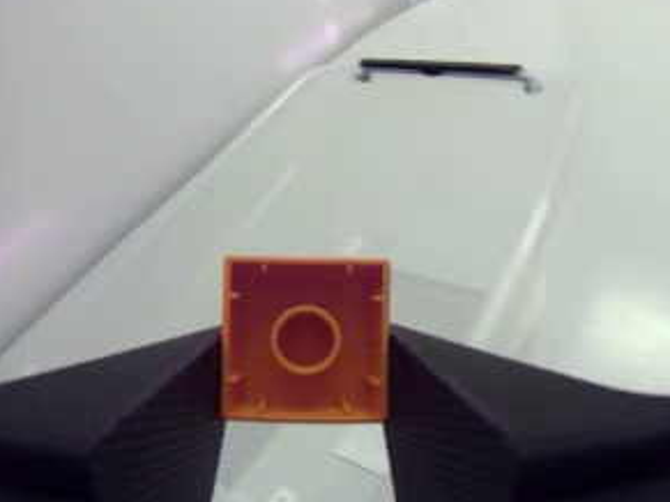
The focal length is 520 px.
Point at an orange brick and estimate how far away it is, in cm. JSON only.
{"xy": [307, 335], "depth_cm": 9.7}
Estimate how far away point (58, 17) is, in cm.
48.6
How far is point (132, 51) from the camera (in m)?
0.558
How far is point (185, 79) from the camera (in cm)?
62.0
